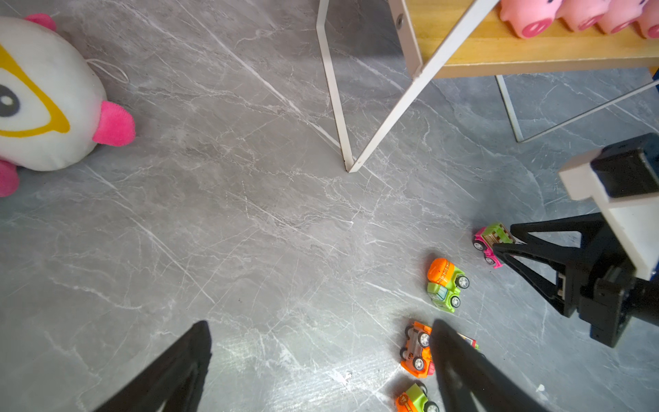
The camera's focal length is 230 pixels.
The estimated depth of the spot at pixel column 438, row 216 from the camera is 304 mm.
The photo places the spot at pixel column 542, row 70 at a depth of 168 mm.
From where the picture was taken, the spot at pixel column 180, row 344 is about 77 mm away.
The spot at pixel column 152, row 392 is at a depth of 61 mm.
